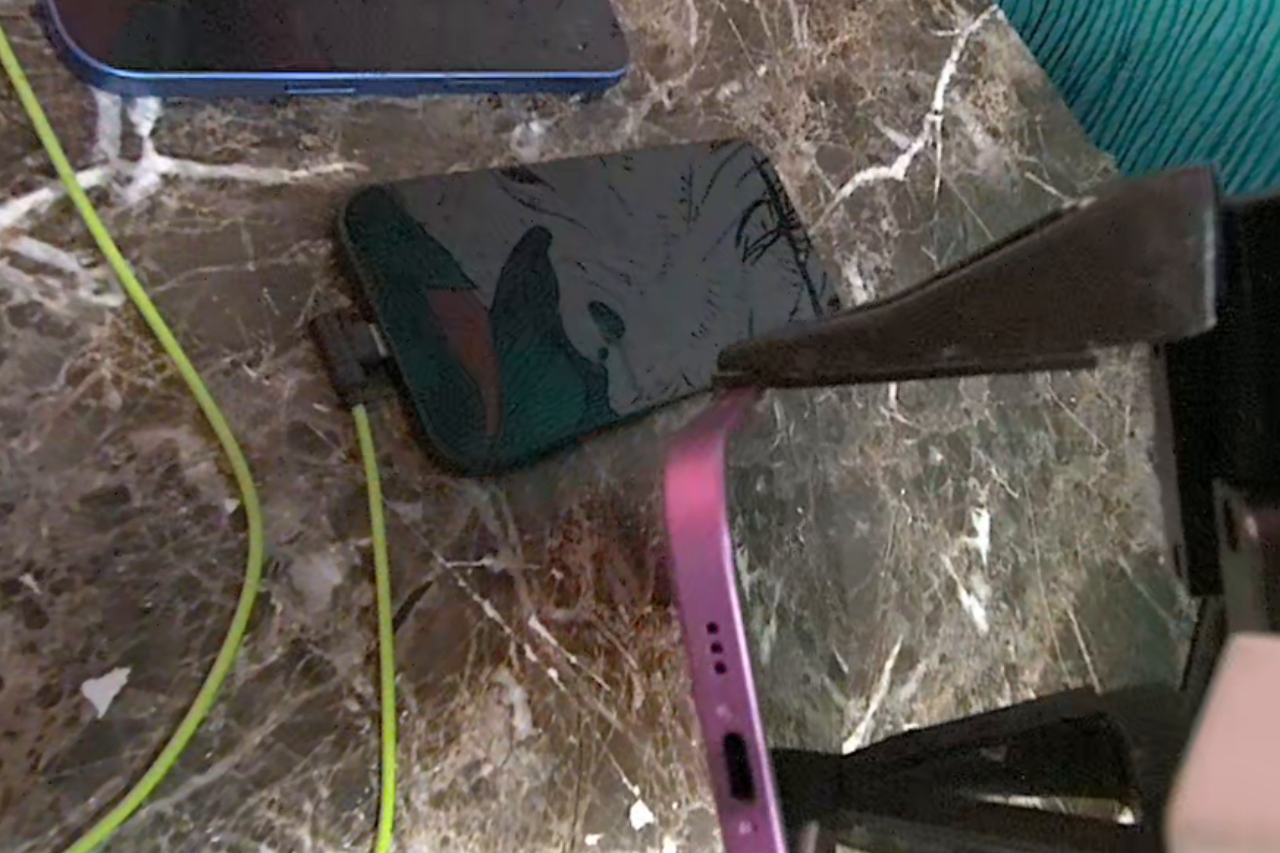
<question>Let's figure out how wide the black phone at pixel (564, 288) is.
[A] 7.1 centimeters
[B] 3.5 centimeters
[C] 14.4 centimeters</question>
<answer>A</answer>
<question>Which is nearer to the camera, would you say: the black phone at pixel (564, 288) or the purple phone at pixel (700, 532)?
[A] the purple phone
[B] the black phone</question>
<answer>A</answer>
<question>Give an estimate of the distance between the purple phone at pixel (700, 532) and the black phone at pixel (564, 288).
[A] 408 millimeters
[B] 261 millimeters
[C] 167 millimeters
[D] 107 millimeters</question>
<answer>C</answer>
